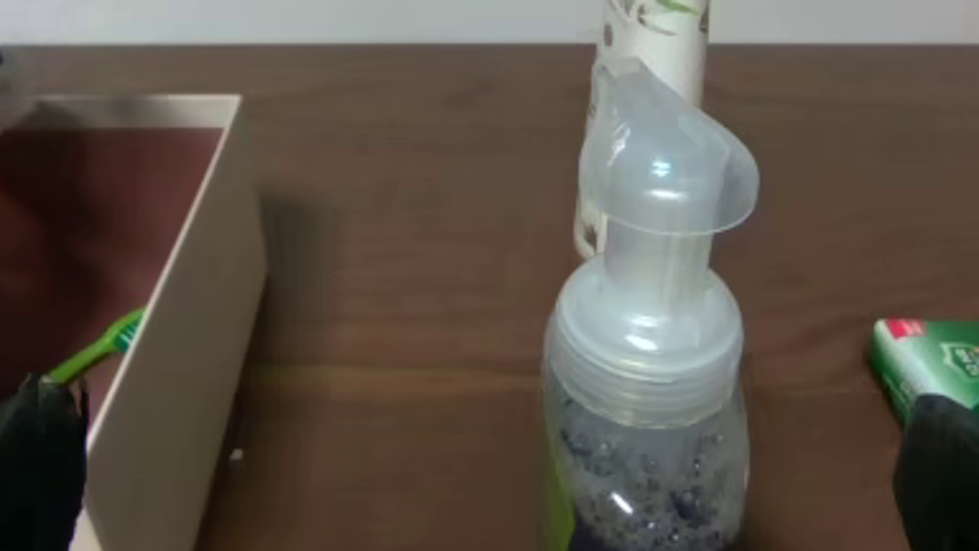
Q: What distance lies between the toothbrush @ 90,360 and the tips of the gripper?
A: It measures 28.7 cm.
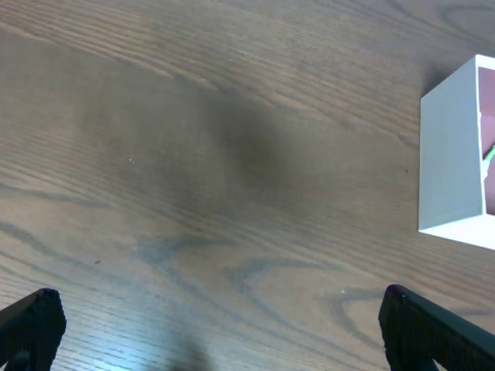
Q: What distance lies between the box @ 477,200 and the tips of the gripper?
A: It measures 34.0 cm.
